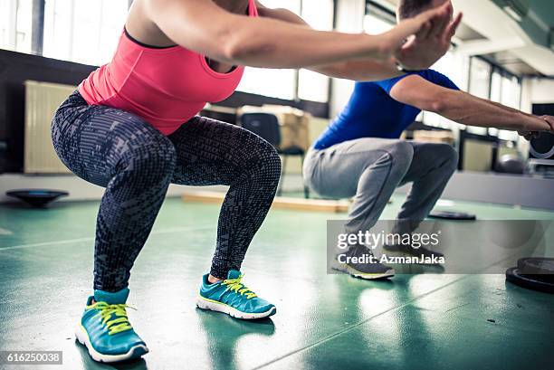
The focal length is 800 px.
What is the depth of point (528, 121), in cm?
286.8
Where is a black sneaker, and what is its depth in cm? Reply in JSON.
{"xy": [363, 265], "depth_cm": 334.5}
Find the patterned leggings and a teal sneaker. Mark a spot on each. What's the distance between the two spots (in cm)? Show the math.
Patterned leggings: pixel (151, 176), depth: about 231.2 cm
Teal sneaker: pixel (233, 298), depth: about 273.1 cm
Offset in the image plane: about 46.7 cm
Depth offset = 273.1 - 231.2 = 41.9 cm
Straight-line distance = sqrt(offset in the image plane^2 + depth offset^2) = sqrt(46.7^2 + 41.9^2) = 62.7 cm
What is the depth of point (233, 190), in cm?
272.4
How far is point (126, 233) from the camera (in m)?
2.346
